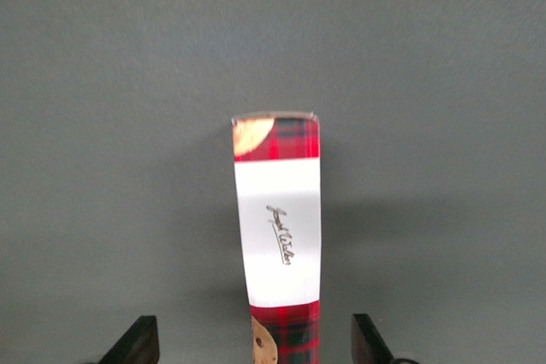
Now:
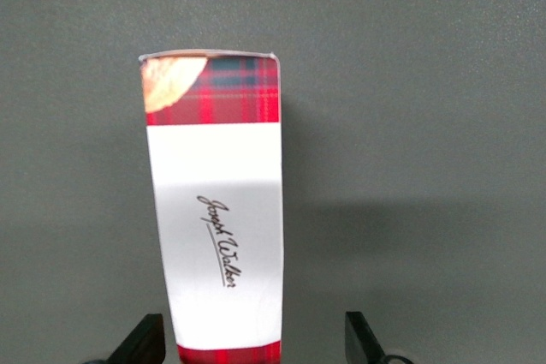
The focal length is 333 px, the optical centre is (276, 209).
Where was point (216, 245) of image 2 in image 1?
[277, 237]
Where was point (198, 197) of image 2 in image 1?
[267, 207]
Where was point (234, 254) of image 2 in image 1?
[289, 243]
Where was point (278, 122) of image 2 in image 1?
[318, 157]
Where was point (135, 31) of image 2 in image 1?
[192, 79]
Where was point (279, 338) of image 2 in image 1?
[318, 298]
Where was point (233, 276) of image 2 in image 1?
[289, 257]
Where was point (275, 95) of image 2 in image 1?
[316, 140]
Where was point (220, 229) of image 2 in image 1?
[280, 227]
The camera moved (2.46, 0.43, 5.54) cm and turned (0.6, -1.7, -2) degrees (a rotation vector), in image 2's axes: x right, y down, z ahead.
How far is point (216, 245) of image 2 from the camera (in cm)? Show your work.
Match in image 1: (277, 237)
Lens distortion: small
Without the rotation = (277, 237) rotated by (-0.6, 1.7, 2) degrees = (286, 241)
Parallax in x = 286 - 216 = 70 px
Pixels from centre = 286 - 276 = 10 px
Depth = (focal length * move right - pixels from centre * move ahead) / parallax = (333 * 2.46 - 10 * 5.54) / 70 = (819.18 - 55.4) / 70 = 763.78 / 70 = 10.9 cm
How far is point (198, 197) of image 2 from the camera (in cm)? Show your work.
Match in image 1: (267, 207)
Lens distortion: small
Without the rotation = (267, 207) rotated by (-0.6, 1.7, 2) degrees = (277, 210)
Parallax in x = 277 - 198 = 79 px
Pixels from centre = 277 - 276 = 1 px
Depth = (focal length * move right - pixels from centre * move ahead) / parallax = (333 * 2.46 - 1 * 5.54) / 79 = (819.18 - 5.54) / 79 = 813.64 / 79 = 10.3 cm
